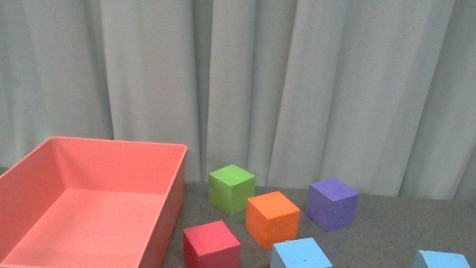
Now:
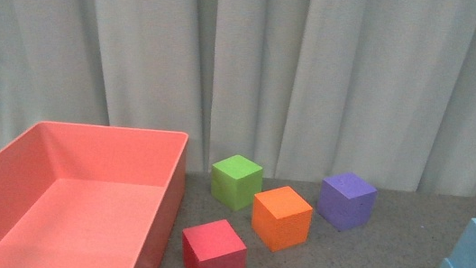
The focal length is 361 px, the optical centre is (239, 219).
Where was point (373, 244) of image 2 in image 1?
[357, 243]
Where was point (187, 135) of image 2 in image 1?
[185, 147]
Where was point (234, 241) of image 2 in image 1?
[230, 238]
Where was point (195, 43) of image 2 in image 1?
[192, 64]
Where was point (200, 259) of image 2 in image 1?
[199, 254]
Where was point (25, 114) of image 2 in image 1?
[36, 130]
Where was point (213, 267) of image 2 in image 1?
[211, 262]
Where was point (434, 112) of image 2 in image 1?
[410, 122]
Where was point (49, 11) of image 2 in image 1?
[61, 38]
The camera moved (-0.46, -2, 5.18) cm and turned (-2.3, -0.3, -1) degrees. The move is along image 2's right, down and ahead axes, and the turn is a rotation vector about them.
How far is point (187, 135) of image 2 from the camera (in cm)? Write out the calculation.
Match in image 1: (185, 147)
Lens distortion: small
Corrected for the turn = (185, 147) rotated by (2.3, 0.3, 1) degrees = (188, 131)
Disparity in y = 131 − 135 = -4 px, too small to triangulate
Depth by eye ≈ 56.3 cm
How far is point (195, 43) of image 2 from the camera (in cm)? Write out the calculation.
Match in image 1: (192, 64)
Lens distortion: small
Corrected for the turn = (192, 64) rotated by (2.3, 0.3, 1) degrees = (196, 46)
Disparity in y = 46 − 43 = 3 px, too small to triangulate
Depth by eye ≈ 56.0 cm
